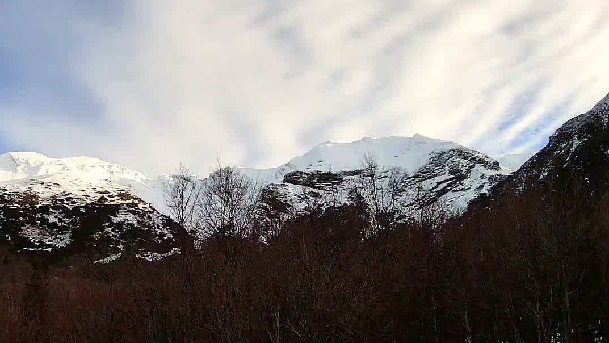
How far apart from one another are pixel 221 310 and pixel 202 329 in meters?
2.92

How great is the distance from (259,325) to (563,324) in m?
14.1

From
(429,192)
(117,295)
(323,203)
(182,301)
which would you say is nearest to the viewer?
(182,301)

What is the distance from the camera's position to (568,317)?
822 inches

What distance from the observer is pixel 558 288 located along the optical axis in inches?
875

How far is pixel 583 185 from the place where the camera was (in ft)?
104

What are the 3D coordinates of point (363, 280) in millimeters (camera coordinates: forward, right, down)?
(19557, 2194, 4213)

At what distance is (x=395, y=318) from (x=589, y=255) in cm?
986

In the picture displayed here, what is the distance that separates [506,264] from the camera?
24850 mm

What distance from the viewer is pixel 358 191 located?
3424cm

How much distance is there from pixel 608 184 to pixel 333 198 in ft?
141

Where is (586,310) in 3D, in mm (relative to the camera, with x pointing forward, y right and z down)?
(32476, 16930, 8579)

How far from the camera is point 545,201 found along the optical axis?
2520 cm

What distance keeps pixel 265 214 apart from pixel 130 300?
8455 millimetres

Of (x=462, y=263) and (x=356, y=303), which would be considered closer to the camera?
(x=356, y=303)

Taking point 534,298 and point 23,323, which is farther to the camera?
point 23,323

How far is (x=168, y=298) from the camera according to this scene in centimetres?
2205

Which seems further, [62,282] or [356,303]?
[62,282]

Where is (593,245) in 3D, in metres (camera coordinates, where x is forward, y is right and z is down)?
(28.12, 14.86, 3.95)

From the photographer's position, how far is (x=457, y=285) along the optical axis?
2509 cm

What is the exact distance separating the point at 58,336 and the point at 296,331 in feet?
48.8

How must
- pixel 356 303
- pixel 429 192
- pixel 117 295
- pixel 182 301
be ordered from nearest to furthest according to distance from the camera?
pixel 356 303
pixel 182 301
pixel 117 295
pixel 429 192

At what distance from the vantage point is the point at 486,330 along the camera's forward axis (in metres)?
29.2
